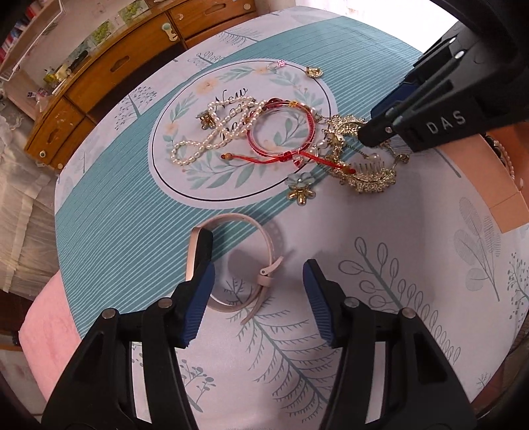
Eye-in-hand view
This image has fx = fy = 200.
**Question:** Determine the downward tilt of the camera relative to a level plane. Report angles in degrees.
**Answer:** 71

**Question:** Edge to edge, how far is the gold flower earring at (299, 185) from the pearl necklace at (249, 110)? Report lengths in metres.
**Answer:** 0.05

